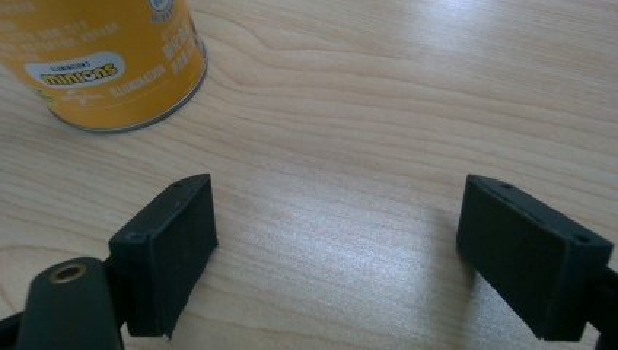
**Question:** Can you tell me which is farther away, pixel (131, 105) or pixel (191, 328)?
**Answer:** pixel (131, 105)

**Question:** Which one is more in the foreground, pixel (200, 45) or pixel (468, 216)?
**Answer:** pixel (468, 216)

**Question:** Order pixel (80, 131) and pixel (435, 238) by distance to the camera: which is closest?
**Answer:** pixel (435, 238)

